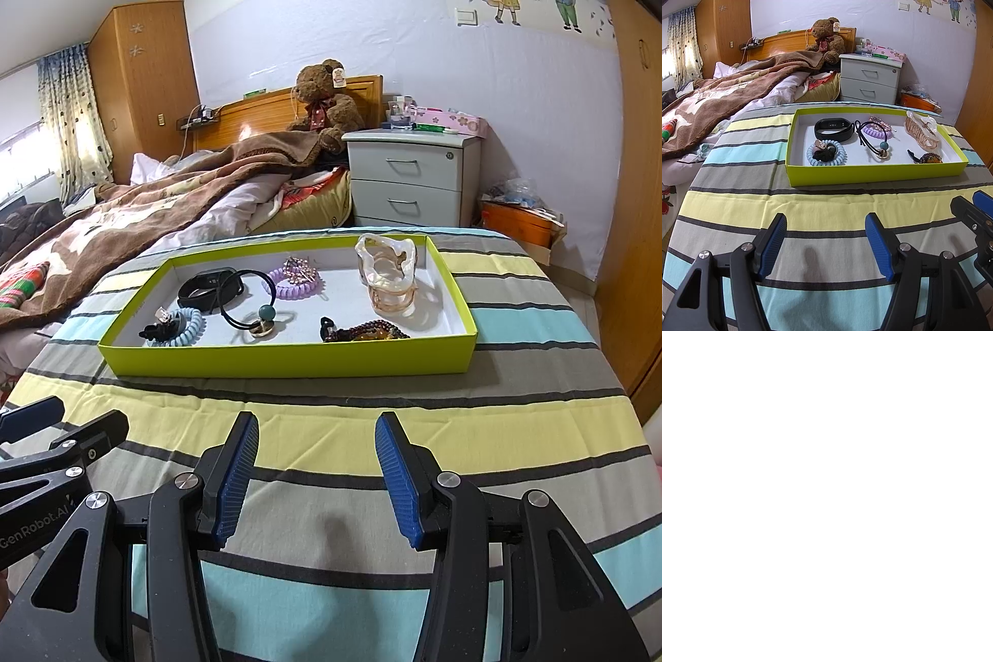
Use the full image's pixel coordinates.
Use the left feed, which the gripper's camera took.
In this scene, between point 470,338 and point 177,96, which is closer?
point 470,338

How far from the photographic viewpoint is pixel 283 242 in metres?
0.30

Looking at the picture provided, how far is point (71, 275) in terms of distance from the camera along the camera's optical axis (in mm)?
513

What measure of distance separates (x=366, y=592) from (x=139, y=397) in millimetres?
196

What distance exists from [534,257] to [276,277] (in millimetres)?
1018

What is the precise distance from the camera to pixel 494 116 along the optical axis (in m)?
0.91

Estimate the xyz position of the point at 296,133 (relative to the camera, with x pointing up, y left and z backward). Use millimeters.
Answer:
(766, 124, -1037)

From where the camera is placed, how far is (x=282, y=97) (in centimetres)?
129.8

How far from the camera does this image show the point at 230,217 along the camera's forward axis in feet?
2.26

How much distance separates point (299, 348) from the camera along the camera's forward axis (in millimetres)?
180

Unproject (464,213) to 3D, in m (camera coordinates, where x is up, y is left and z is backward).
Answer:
(0.382, -0.437, -0.910)

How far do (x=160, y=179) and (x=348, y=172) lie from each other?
0.88 metres

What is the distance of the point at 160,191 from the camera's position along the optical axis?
3.532ft

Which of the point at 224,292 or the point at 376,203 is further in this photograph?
the point at 376,203

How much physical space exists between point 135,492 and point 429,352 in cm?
19.4

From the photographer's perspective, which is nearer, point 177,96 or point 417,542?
point 417,542

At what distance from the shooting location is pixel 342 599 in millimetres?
98

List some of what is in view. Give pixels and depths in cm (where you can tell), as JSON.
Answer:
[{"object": "purple coil tie", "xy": [295, 283]}, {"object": "black wristband", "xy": [208, 286]}, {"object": "lime-green tray", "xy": [286, 360], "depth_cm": 18.7}, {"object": "teal bead", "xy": [267, 312], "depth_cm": 23.4}, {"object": "pale blue coil tie", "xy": [182, 326]}, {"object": "brown beaded clip", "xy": [363, 333]}]
